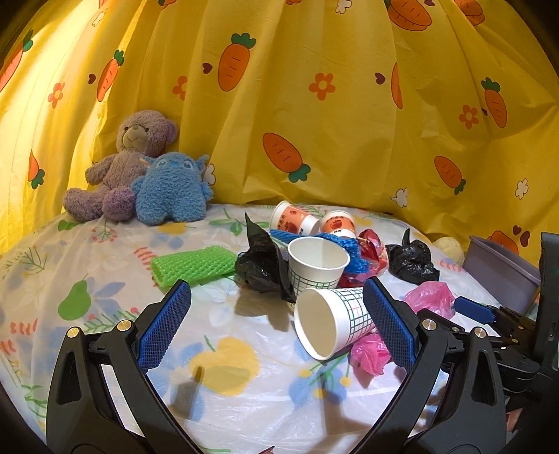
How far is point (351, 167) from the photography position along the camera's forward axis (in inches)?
20.37

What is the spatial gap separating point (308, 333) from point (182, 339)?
0.12 m

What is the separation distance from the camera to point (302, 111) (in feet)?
1.71

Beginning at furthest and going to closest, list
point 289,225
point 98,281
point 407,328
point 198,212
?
point 198,212 > point 289,225 > point 98,281 > point 407,328

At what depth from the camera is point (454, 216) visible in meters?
0.57

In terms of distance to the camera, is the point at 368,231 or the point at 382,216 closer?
the point at 368,231

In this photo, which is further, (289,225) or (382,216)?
(382,216)

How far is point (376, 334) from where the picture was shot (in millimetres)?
175

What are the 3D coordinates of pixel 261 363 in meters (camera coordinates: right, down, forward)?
(-0.014, 0.129, 0.164)

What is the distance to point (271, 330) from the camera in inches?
8.07

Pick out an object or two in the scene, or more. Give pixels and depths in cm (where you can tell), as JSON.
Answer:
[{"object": "blue plush toy", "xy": [171, 192], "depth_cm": 42.3}, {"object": "purple teddy bear", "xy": [122, 164], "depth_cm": 46.0}, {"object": "upright checked cup", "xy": [316, 267]}, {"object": "green foam net", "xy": [194, 265]}, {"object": "yellow carrot curtain", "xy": [314, 105], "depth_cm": 51.0}]

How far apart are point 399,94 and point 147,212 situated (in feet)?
2.11

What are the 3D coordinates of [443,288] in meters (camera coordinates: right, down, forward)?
(0.154, 0.061, 0.145)

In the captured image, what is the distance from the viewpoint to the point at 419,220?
566mm

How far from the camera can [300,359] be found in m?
0.17

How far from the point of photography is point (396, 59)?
350mm

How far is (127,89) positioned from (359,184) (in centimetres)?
76.9

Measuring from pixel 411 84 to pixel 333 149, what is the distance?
0.37 m
